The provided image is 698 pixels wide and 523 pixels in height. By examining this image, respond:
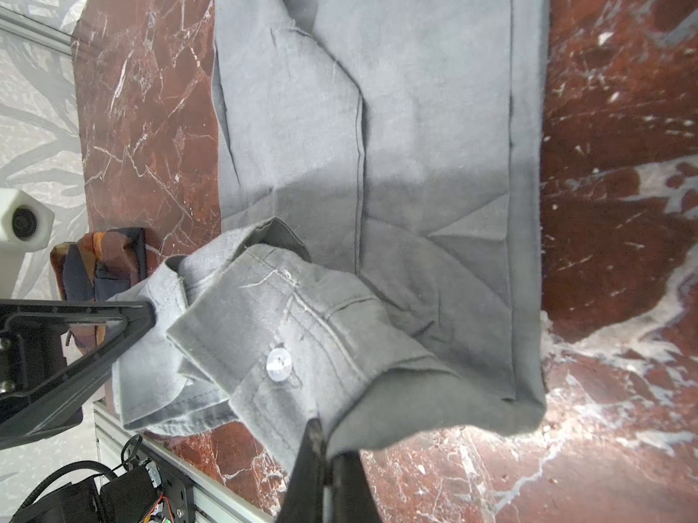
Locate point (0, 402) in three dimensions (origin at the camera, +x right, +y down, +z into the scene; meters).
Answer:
(-0.164, 0.062, 0.124)

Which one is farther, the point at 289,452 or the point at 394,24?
the point at 394,24

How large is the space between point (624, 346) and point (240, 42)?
1.054 ft

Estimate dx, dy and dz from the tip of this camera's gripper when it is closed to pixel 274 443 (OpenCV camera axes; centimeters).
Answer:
(-1.6, 0.7, 0.5)

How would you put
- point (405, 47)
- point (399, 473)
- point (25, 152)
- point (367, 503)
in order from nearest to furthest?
point (367, 503), point (405, 47), point (399, 473), point (25, 152)

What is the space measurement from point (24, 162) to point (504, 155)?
0.827 meters

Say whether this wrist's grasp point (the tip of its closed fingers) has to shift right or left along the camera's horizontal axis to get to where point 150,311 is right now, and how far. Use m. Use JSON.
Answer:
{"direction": "left", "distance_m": 0.107}

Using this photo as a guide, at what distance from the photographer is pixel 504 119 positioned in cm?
15.0

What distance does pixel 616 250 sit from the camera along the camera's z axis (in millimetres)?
141

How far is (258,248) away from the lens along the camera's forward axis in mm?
132

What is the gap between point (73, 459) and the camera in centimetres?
56.1

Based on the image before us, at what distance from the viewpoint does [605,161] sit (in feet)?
0.465

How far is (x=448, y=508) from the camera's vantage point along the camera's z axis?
0.187 m

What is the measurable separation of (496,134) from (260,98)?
0.178 metres

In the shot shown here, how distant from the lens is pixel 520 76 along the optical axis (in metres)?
0.147

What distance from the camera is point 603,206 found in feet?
0.468

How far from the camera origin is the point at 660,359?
13.6 cm

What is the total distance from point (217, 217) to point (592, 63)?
29.8cm

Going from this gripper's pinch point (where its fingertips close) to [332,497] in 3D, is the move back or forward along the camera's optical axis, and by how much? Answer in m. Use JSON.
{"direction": "back", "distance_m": 0.026}

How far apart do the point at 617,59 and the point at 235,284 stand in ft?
0.614

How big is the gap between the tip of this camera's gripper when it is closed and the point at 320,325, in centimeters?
3.2

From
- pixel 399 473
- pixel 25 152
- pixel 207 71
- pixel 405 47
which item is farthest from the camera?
pixel 25 152

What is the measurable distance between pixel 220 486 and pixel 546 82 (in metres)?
0.445

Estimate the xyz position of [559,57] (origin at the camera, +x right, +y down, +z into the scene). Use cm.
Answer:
(9.7, -8.9, 14.8)

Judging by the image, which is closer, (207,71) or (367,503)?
(367,503)

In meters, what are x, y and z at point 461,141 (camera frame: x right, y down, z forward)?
(0.057, -0.058, 0.159)
